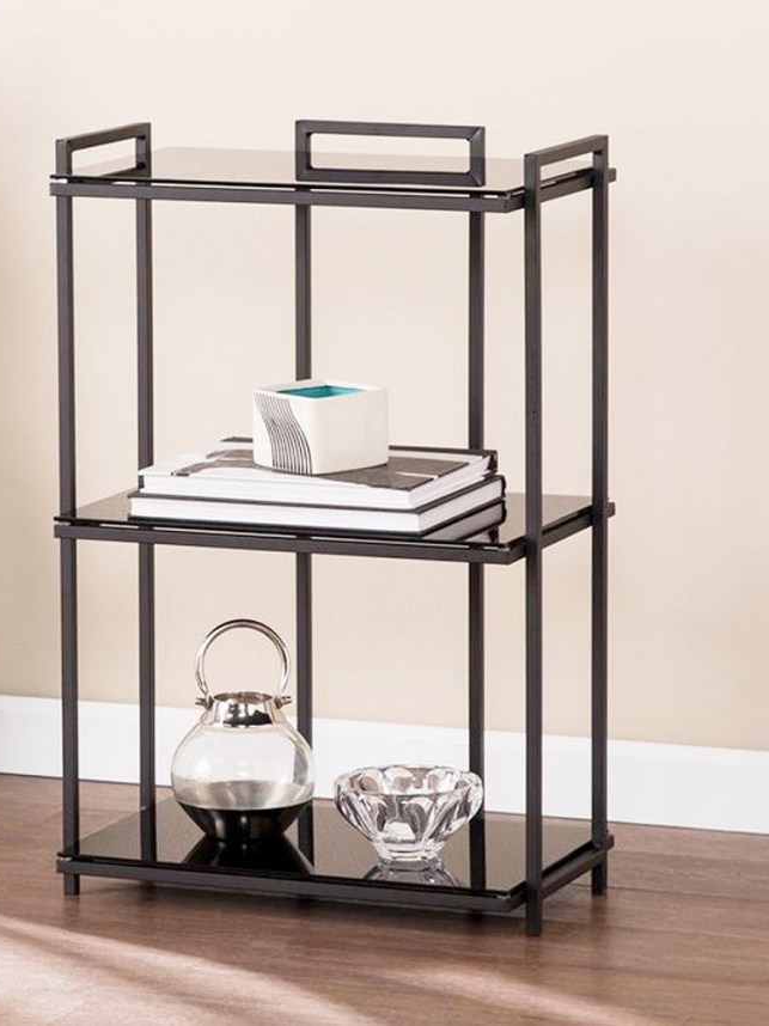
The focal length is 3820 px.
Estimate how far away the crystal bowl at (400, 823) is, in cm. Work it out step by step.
Edges: (334, 801), (483, 801)
Real span ~ 18.9 cm
Apparent span = 483 - 334 = 149 px
Distance = focal length * real span / apparent span = 3820 * 18.9 / 149 = 484.6 cm
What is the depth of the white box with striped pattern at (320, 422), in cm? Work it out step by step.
Edges: (252, 427), (389, 427)
Real span ~ 16.8 cm
Apparent span = 389 - 252 = 137 px
Distance = focal length * real span / apparent span = 3820 * 16.8 / 137 = 468.4 cm
